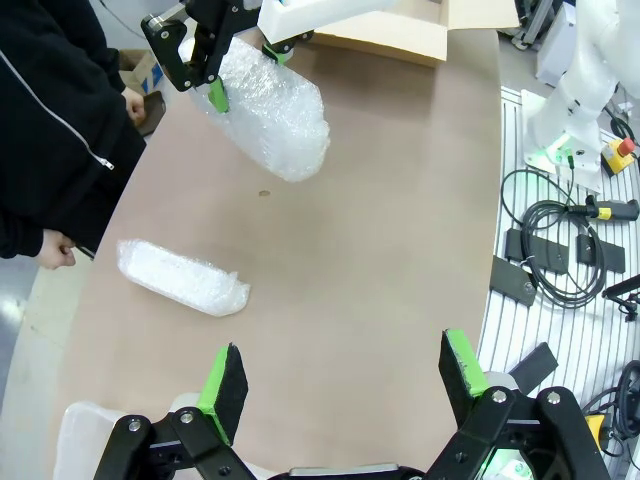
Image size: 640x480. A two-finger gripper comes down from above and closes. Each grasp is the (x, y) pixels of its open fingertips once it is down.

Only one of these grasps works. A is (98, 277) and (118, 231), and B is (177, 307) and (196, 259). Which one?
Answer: B

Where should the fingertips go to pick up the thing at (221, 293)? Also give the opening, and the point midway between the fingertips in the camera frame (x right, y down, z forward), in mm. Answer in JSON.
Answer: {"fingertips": [[164, 304], [182, 251]], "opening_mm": 75, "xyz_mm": [-193, 44, 450]}

